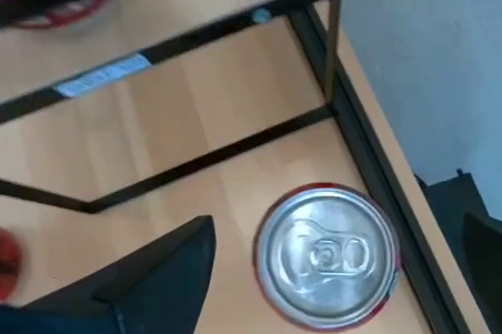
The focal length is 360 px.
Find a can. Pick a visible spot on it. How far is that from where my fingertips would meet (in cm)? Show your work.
Where the fingertips would meet: at (337, 237), depth ≈ 10.9 cm
Can: at (324, 259), depth ≈ 14.2 cm
Ahead = object depth − fingertip depth = 14.2 − 10.9 = 3.3 cm
Right of the fingertips ≈ -0.2 cm
Down from the fingertips ≈ 1.4 cm
Straight-line distance = √(ahead² + right² + down²) = √(3.3² + (-0.2)² + 1.4²) = 3.6 cm
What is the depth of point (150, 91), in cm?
30.1
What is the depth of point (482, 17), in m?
1.240
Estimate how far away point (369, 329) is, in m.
0.250
